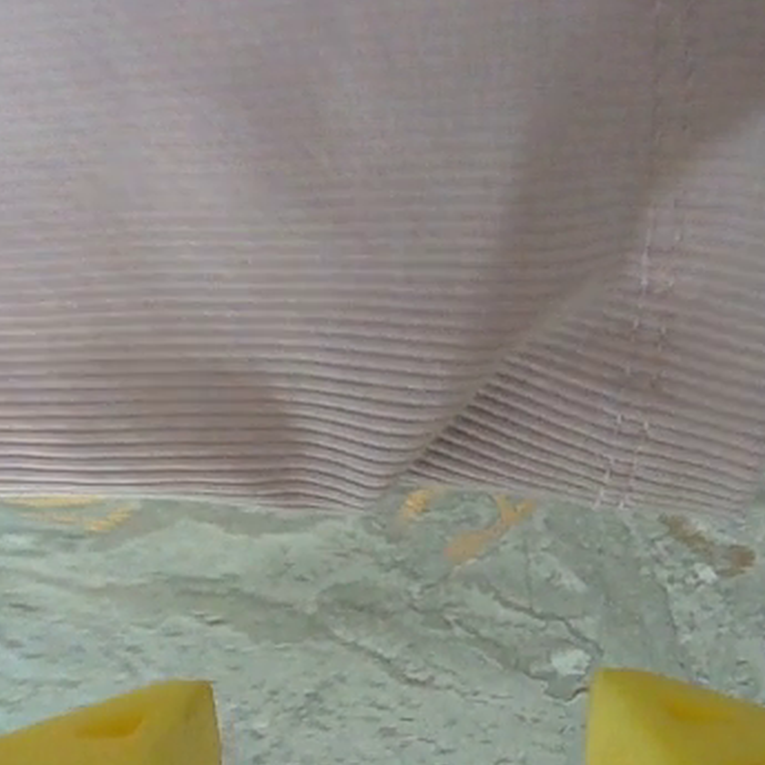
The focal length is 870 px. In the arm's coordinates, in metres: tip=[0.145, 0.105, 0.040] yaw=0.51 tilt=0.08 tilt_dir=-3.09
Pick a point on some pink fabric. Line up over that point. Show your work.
Pink fabric: pixel (269, 178)
Where the gripper would land: (415, 552)
Error right in the picture ≈ -0.015 m
Error up in the picture ≈ 0.052 m
Picture right, in the arm's axes = (cos(yaw), sin(yaw)) = (cos(0.51), sin(0.51)) = (0.873, 0.488)
Picture up, in the arm's axes = (-sin(yaw), cos(yaw)) = (-0.488, 0.873)
Move = error right · picture right + error up · picture up = -0.015 · (0.873, 0.488) + 0.052 · (-0.488, 0.873) = (-0.038, 0.038) m
Target = tip + move = (0.145, 0.105) + (-0.038, 0.038) = (0.107, 0.143) m
Distance to move = √((-0.038)² + 0.038²) = 0.054 m
Lined up before moving (within 0.02 m)? 0.054 ≥ 0.02, so no
